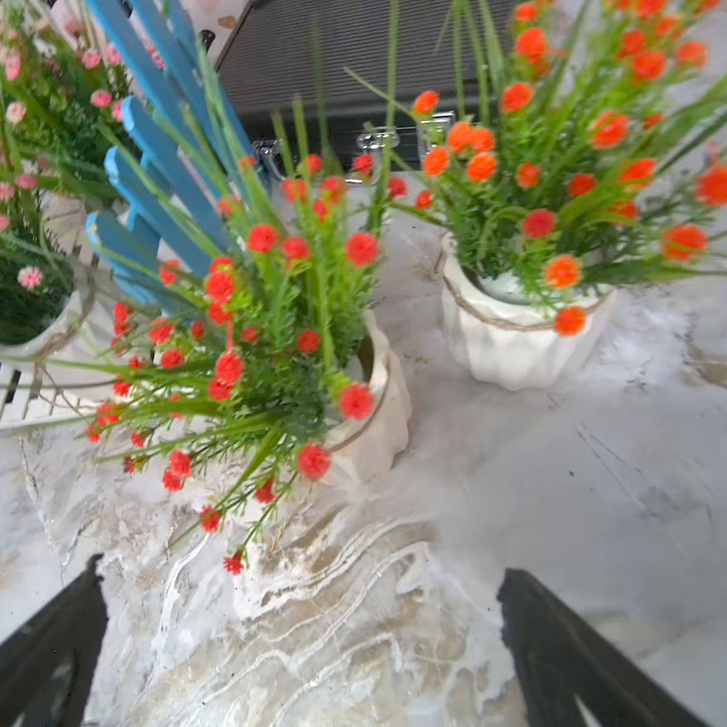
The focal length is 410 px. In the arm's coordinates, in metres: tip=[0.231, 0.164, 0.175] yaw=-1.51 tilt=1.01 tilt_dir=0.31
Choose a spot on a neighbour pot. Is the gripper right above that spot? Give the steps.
Neighbour pot: pixel (504, 341)
Spot straight below the gripper: (410, 596)
Error right in the image ~ 0.069 m
Error up in the image ~ 0.108 m
Image right, in the arm's axes = (cos(yaw), sin(yaw)) = (cos(-1.51), sin(-1.51)) = (0.061, -0.998)
Image up, in the arm's axes = (-sin(yaw), cos(yaw)) = (0.998, 0.061)
Move = error right * image right + error up * image up = 0.069 * (0.061, -0.998) + 0.108 * (0.998, 0.061) = (0.112, -0.062) m
Goal = tip + move = (0.231, 0.164) + (0.112, -0.062) = (0.343, 0.102) m
Distance to move = sqrt(0.112**2 + (-0.062)**2) = 0.128 m
Lined up (within 0.02 m)? 0.128 >= 0.02, so no
